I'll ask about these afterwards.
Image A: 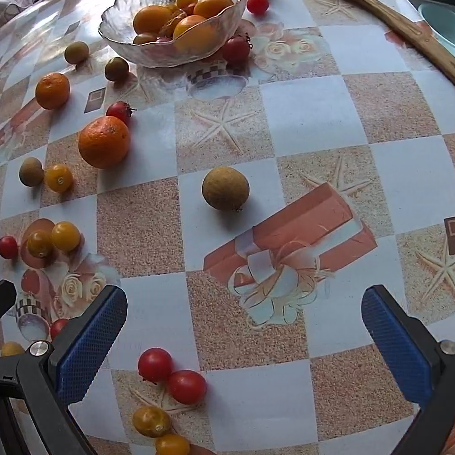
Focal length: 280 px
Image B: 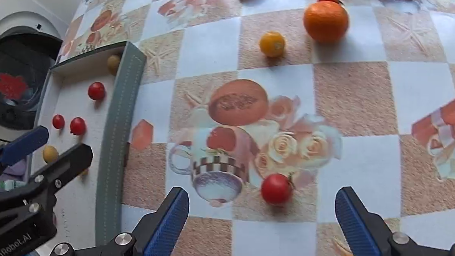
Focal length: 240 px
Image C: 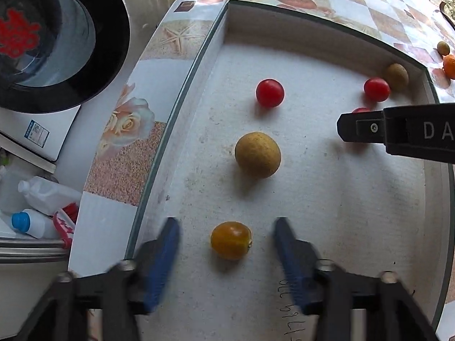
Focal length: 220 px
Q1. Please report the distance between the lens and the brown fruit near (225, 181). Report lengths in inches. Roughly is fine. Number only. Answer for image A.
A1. 6

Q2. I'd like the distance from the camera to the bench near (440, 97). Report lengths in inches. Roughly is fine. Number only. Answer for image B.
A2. 6

